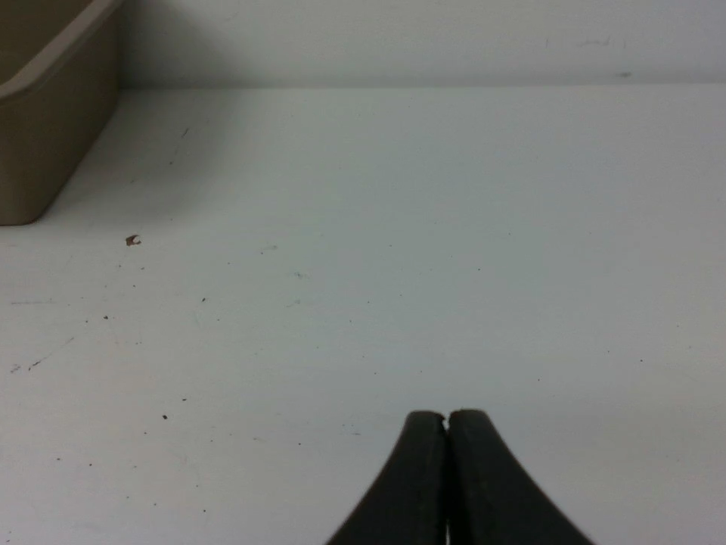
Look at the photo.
How long would a straight line from point [176, 145] to point [221, 194] be? [inches] Answer in a sentence. The vector from point [176, 145] to point [221, 194] has a length of 3.1 inches.
Is the distance from the camera to point [250, 457] greater than the distance to point [244, 217]? Write 1 for yes and 0 for no. 0
Which is closest to the camera between point [394, 257] and point [176, 145]? Answer in a sentence. Between point [394, 257] and point [176, 145], the one more in the foreground is point [394, 257].
Estimate depth: point [331, 38]. [inches] Answer in a sentence. Point [331, 38] lies at roughly 21.4 inches from the camera.
